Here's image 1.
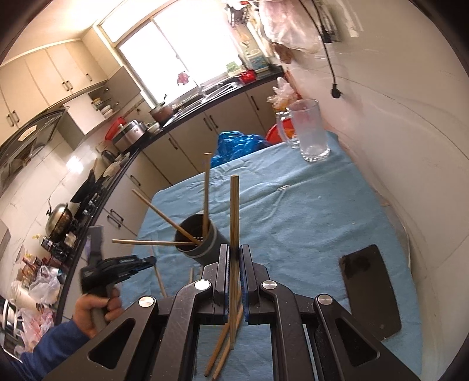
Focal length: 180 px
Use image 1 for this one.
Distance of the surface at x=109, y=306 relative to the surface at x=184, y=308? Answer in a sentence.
Between the surface at x=184, y=308 and the surface at x=109, y=306, the distance is 27.1 cm.
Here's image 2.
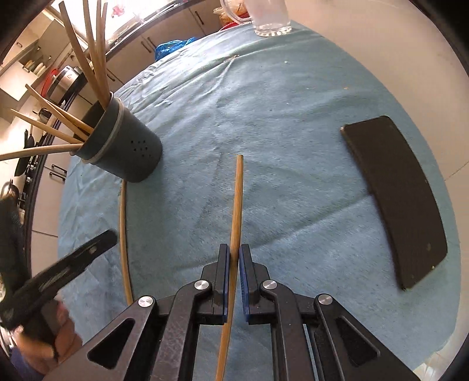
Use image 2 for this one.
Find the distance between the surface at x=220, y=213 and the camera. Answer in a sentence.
From the lens, the surface at x=220, y=213 is about 16.5 cm away.
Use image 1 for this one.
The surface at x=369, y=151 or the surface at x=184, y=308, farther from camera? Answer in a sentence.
Seen from the camera, of the surface at x=369, y=151 and the surface at x=184, y=308 the further one is the surface at x=369, y=151.
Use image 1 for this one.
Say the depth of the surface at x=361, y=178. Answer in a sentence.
In camera coordinates, the surface at x=361, y=178 has a depth of 32.7 cm.
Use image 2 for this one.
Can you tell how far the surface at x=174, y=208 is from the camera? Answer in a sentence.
The surface at x=174, y=208 appears at a camera distance of 18.4 cm.
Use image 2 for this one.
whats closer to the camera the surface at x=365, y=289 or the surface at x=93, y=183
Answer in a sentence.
Of the surface at x=365, y=289 and the surface at x=93, y=183, the camera is closer to the surface at x=365, y=289.
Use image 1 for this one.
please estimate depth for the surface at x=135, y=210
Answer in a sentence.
The range from the camera to the surface at x=135, y=210 is 130.1 cm.
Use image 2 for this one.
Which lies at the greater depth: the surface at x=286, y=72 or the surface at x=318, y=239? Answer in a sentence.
Of the surface at x=286, y=72 and the surface at x=318, y=239, the camera is farther from the surface at x=286, y=72.
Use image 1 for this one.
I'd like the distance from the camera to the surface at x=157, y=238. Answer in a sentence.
From the lens, the surface at x=157, y=238 is about 51.8 cm away.
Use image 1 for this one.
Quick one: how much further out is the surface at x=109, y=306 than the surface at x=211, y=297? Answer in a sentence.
Along the depth axis, the surface at x=109, y=306 lies beyond the surface at x=211, y=297 by 13.6 cm.
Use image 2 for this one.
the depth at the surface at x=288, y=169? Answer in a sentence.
Measured from the camera, the surface at x=288, y=169 is 15.5 cm away.
